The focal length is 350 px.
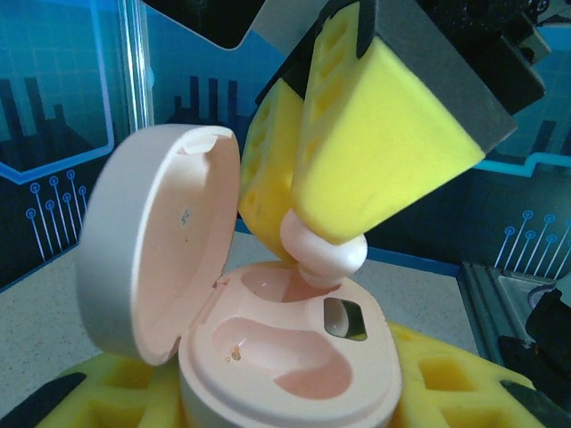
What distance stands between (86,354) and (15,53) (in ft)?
1.451

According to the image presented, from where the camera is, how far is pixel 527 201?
0.630 metres

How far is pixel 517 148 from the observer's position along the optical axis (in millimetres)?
601

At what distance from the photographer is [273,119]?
0.344 ft

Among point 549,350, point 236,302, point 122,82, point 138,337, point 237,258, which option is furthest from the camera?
point 122,82

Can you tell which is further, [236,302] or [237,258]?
[237,258]

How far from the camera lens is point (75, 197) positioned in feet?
2.152

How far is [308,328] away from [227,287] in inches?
0.84

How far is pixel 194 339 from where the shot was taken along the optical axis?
0.059m

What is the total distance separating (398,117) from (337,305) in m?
0.041

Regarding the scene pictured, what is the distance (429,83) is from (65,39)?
692 millimetres

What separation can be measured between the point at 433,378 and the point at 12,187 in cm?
65.8

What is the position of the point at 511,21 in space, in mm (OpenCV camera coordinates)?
(66, -56, 101)

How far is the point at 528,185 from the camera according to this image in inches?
24.41

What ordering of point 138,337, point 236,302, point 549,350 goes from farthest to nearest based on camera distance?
point 549,350
point 236,302
point 138,337

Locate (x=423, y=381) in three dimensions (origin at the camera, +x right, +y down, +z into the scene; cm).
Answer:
(2.4, 2.9, 5.9)

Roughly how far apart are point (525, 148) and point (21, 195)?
84.8 centimetres

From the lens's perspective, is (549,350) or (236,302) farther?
(549,350)

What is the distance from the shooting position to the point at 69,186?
25.11 inches

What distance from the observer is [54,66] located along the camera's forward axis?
1.848 ft

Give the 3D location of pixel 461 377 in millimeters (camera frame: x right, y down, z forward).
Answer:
(32, 30, 62)

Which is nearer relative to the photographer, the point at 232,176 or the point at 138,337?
the point at 138,337

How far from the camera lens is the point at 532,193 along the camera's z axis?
2.045 feet
